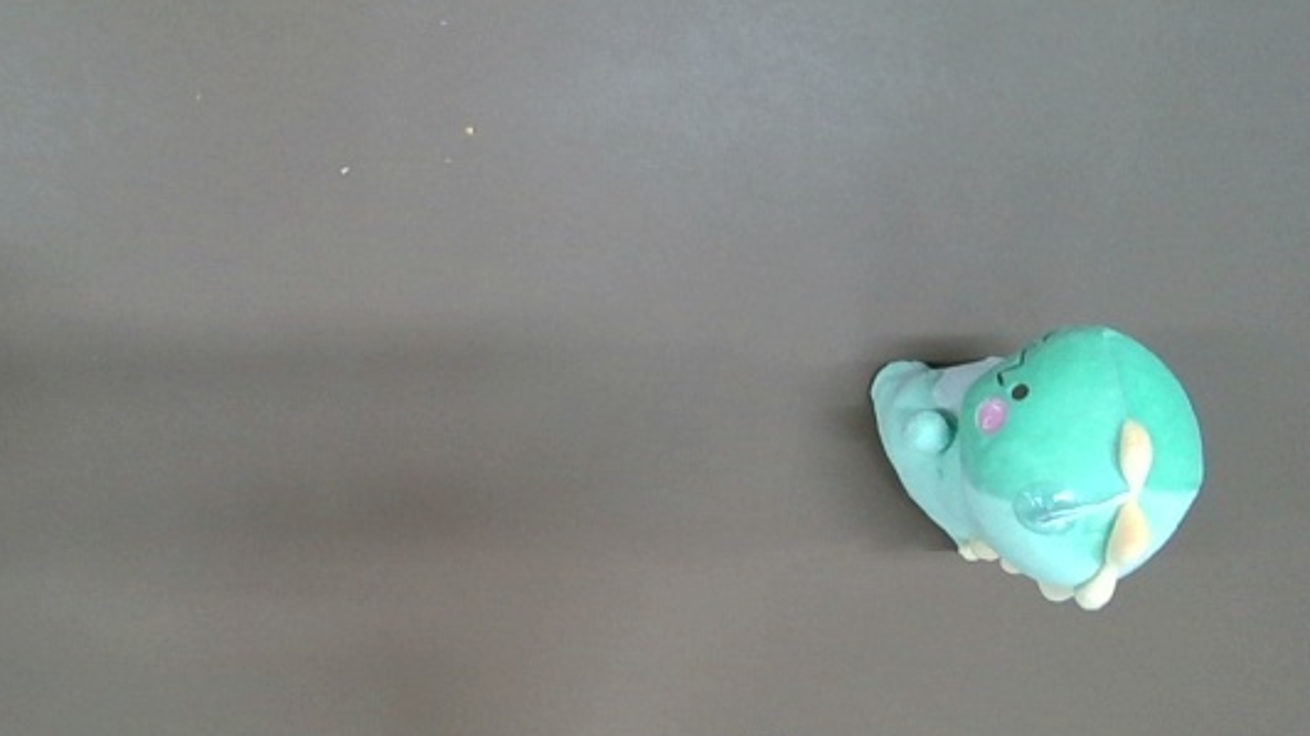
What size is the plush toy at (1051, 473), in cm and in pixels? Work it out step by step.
True size ≈ 15.4 cm
Endpoints: (915, 501), (1200, 444)
Size in the image = √((1200 - 915)² + (501 - 444)²) = 291 px
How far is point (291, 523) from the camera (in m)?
0.637
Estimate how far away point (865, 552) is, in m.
0.620
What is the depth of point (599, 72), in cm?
56.0
